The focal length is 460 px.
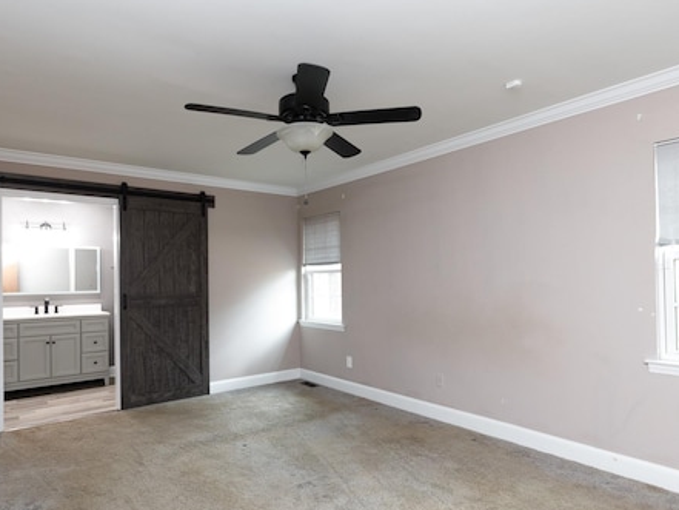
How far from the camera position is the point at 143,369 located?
193 inches

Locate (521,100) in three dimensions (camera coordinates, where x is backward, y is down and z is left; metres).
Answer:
(-3.38, -1.08, -1.29)

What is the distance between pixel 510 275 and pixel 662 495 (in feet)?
5.75

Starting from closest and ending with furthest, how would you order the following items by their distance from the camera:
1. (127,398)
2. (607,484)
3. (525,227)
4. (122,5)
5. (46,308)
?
1. (122,5)
2. (607,484)
3. (525,227)
4. (127,398)
5. (46,308)

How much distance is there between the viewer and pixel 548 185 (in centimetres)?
358

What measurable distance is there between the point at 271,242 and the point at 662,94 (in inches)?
166

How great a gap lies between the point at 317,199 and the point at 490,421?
10.9 ft

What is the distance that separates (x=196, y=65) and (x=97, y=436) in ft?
10.4

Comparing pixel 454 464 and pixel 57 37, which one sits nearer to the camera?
pixel 57 37

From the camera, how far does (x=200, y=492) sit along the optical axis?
2.85 m

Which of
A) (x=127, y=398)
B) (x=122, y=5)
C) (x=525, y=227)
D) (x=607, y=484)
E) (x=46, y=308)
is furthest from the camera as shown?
(x=46, y=308)

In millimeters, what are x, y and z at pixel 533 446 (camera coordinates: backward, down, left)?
(-3550, 1496, -1513)

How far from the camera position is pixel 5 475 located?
3090 mm

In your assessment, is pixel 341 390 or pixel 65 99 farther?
pixel 341 390

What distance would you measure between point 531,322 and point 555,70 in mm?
1818

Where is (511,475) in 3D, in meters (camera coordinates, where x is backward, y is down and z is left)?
(-3.08, 1.51, -1.17)

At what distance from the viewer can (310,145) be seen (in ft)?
9.09

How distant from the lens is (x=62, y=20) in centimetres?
226

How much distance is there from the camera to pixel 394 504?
2697 mm

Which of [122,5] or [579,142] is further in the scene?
[579,142]

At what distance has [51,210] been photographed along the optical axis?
6129 mm

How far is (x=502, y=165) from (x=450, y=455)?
236 cm

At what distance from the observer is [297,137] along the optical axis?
2.69 meters
